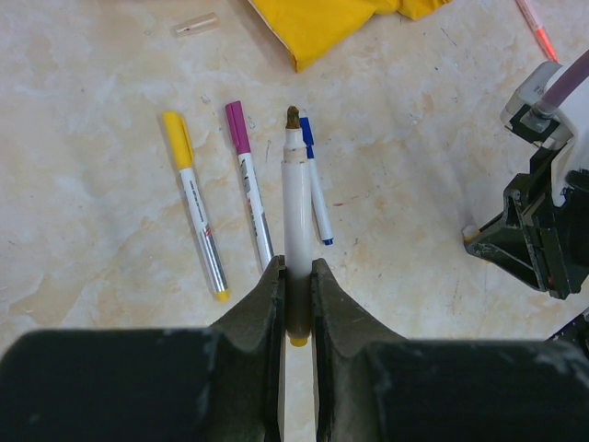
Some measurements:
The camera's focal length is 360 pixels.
Between the point at x=438, y=201 and the point at x=140, y=259, the nearer to the camera turns out to be the point at x=140, y=259.
In the real scene, the point at x=140, y=259 and the point at x=288, y=155 are separated by 18.7 centimetres, point to point.
In this image, the depth of the point at x=557, y=75 is roughly 20.7 centimetres.
In camera coordinates, the point at x=271, y=347 has a depth of 8.0 centimetres.
